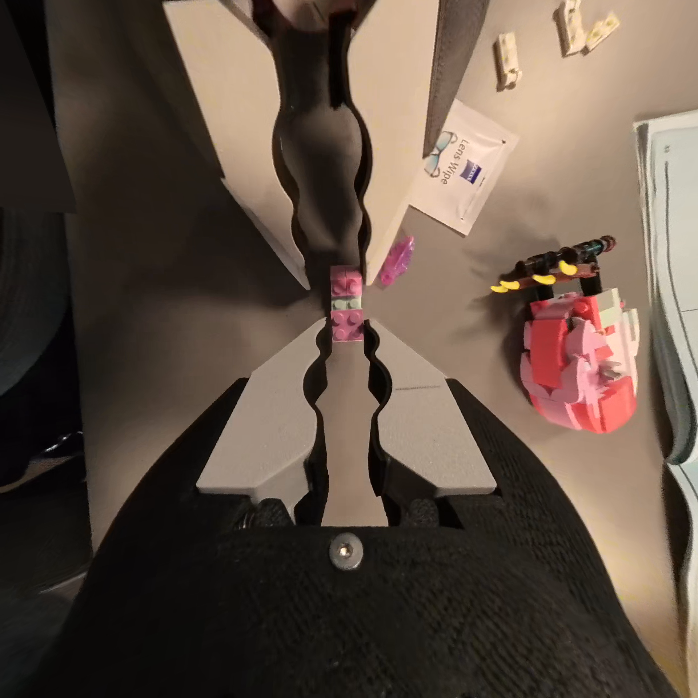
1. Estimate the camera's range to the open booklet located at (x=672, y=264). Use centimeters. Reply in plain English.
It's 16.4 cm away.
2. What's the distance from my viewpoint to the pink brick located at (x=347, y=328)? Use centimeters. Reply in plain English.
The camera is 14.7 cm from the pink brick located at (x=347, y=328).
3. camera to point (x=176, y=278) distance pls
Use centimeters. Reply in plain English.
The camera is 15.6 cm from point (x=176, y=278).
